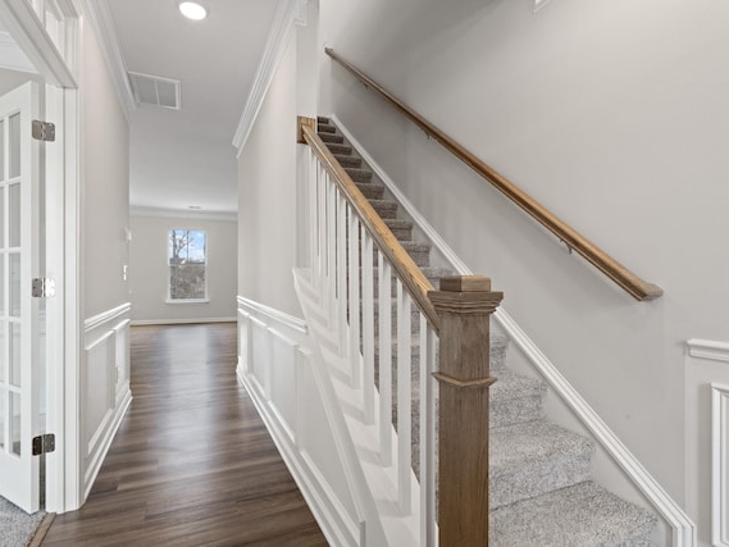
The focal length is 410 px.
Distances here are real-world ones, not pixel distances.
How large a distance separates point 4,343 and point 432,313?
2.30m

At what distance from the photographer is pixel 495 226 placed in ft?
7.42

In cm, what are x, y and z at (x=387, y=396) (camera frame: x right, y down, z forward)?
(8, 40, 134)

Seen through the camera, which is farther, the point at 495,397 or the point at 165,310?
the point at 165,310

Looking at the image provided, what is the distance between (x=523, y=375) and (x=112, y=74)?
3.33 meters

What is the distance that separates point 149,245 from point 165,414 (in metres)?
7.28

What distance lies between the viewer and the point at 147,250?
956 cm

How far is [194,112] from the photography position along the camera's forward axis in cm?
398

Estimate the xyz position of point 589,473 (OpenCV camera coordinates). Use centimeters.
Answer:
(95, 84, 172)

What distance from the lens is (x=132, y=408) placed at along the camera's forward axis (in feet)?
11.7

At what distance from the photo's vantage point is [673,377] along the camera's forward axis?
1.49 metres

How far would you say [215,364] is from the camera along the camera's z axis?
5.28 metres

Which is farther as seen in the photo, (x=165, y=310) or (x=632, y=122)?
(x=165, y=310)

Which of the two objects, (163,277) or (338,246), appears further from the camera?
(163,277)

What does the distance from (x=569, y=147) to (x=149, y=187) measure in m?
7.26

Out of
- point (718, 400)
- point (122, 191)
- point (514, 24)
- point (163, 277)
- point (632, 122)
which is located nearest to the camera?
point (718, 400)

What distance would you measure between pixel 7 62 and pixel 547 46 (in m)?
3.30

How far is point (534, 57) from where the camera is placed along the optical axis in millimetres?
2039

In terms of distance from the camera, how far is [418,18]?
9.67ft

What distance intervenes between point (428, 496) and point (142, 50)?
3.34 m

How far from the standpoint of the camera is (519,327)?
213 cm

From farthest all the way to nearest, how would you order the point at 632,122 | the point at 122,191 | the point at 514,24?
1. the point at 122,191
2. the point at 514,24
3. the point at 632,122

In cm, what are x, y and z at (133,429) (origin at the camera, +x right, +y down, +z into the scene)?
(-174, 118, 307)
